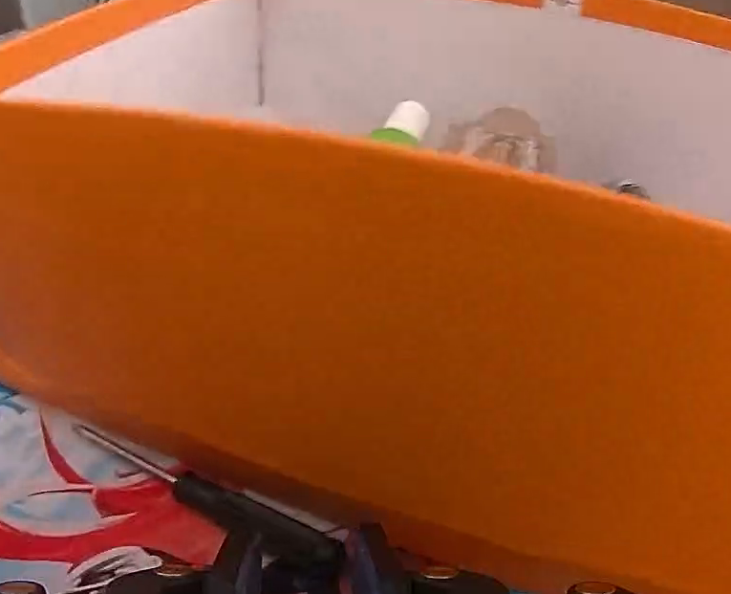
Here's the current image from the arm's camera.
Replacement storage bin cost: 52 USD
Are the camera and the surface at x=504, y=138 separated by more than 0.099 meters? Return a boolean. True
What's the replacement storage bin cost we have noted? The replacement storage bin costs 52 USD.
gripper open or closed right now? Looks closed or nearly closed, around the black handle.
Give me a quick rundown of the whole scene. A large orange box with a pale interior fills most of the view, with a few items partly visible inside, including something green with a white top. In front of it, a black-handled tool with a thin metal shaft lies on a colourful printed surface. Dark gripper parts show along the bottom edge.
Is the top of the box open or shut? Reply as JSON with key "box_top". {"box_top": "open"}
